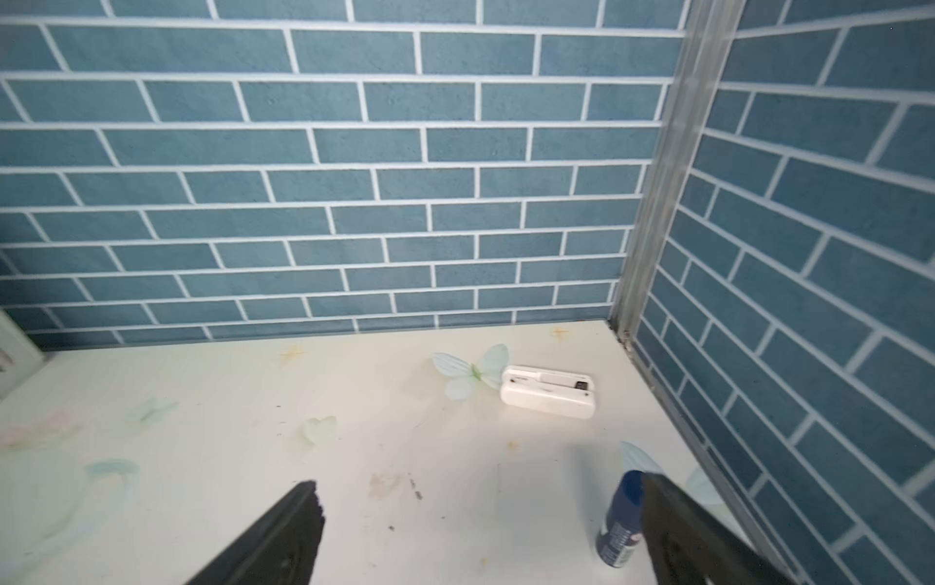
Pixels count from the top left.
To line up with the small dark blue cylinder at [620, 522], the gripper must shift right.
